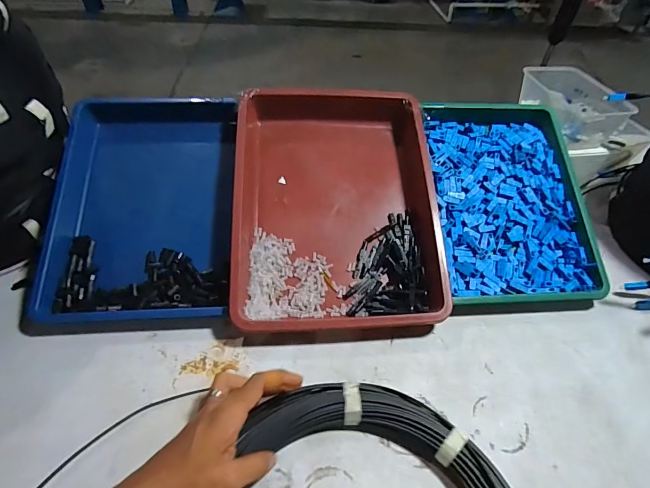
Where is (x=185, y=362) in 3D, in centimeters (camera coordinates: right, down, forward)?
(-15.9, 13.5, 44.1)

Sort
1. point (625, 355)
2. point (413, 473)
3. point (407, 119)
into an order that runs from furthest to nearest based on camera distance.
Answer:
point (407, 119)
point (625, 355)
point (413, 473)

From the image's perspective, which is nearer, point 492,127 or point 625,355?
point 625,355

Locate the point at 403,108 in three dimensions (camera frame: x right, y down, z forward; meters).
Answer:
(0.120, -0.207, 0.573)

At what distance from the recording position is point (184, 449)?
1.027 ft

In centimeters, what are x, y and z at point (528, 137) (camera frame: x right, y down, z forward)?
(32.5, -17.0, 59.5)

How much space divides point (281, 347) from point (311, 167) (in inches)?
10.47

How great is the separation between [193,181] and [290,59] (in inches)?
78.82

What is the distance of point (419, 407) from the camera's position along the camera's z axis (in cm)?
38.4

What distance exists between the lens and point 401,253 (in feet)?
1.694

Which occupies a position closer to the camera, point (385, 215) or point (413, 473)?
point (413, 473)

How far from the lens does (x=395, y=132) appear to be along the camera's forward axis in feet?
1.937

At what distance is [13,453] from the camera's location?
1.203 feet

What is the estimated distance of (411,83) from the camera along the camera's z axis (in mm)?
2647

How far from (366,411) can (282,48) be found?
2370 millimetres

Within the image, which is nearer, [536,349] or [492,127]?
[536,349]

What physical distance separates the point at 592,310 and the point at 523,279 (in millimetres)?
107

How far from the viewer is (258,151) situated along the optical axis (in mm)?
569

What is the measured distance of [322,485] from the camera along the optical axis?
359mm

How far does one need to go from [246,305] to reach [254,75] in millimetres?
2173

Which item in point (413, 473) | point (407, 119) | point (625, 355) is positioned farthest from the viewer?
point (407, 119)

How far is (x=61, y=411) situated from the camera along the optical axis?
1.305ft

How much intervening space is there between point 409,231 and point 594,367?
276 mm
